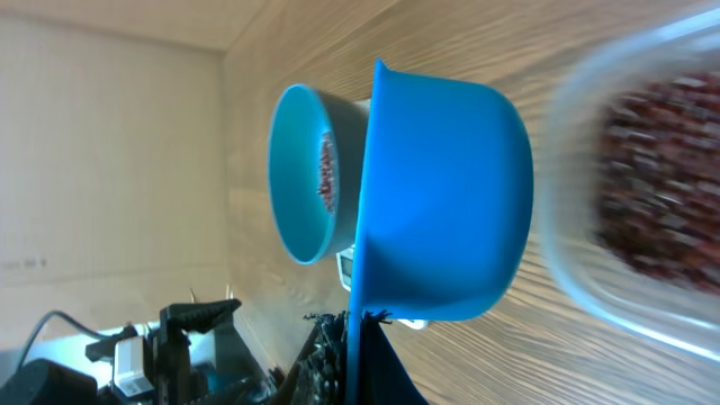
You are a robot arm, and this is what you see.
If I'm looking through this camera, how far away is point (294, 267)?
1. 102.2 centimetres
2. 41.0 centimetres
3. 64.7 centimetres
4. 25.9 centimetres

3.

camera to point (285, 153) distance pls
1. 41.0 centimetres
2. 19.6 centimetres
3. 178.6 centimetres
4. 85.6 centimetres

1.

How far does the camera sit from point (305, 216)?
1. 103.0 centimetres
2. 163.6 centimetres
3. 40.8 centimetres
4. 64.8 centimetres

3.

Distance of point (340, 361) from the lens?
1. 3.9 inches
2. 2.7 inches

2.

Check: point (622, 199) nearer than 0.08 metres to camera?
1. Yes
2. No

2.

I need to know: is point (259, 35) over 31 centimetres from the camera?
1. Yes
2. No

1.

